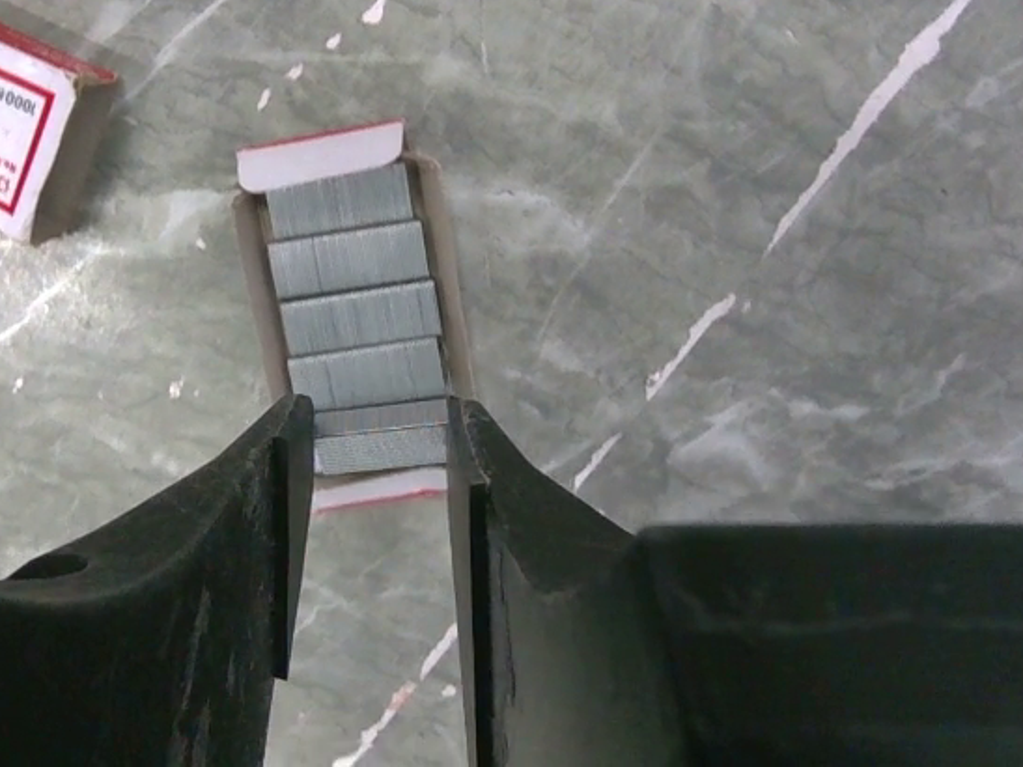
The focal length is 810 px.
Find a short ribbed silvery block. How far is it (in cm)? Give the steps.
Position in the image: (361, 198)
Edge pixels: (271, 220), (408, 189)
Span in pixels = sqrt((408 - 271)^2 + (220 - 189)^2) = 140 px
Actual span ≈ 3.0 cm
Distance from the camera = focal length * actual span / span in pixels = 810 * 3.0 / 140 = 17.4 cm
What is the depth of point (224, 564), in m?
0.080
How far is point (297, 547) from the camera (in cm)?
12.6
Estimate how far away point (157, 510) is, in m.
0.091
